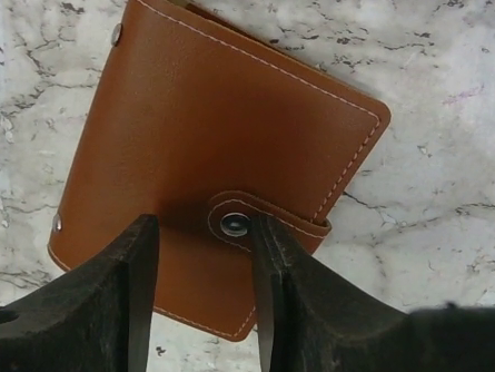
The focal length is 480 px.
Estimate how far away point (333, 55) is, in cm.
13.8
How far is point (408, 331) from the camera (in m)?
0.04
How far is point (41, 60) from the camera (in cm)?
15.5
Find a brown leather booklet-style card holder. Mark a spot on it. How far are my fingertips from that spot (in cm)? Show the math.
Where the fingertips would meet: pixel (206, 225), depth ~ 14.9 cm
Brown leather booklet-style card holder: pixel (226, 134), depth ~ 14.2 cm
Forward = object depth - fingertip depth = 14.2 - 14.9 = -0.7 cm
Right of the fingertips ~ 0.6 cm
Down from the fingertips ~ -2.8 cm
Straight-line distance = sqrt(forward**2 + right**2 + down**2) = sqrt((-0.7)**2 + 0.6**2 + (-2.8)**2) = 2.9 cm
